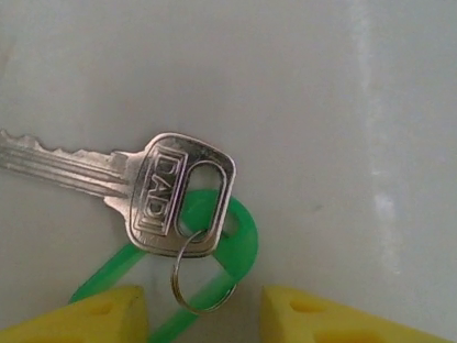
(1) If this photo were mirrored side-to-side, on which side of centre would the key at (x=64, y=170) be: left or right?
Solution: right
(2) Pushing the key at (x=64, y=170) from its right side in the image, would it travel toward the middle or the edge of the photo?
Solution: the edge
(3) Discarding the one that sits lower in the picture, which of the green plastic tag at (x=246, y=233) or the key at (x=64, y=170) is kept?
Solution: the key
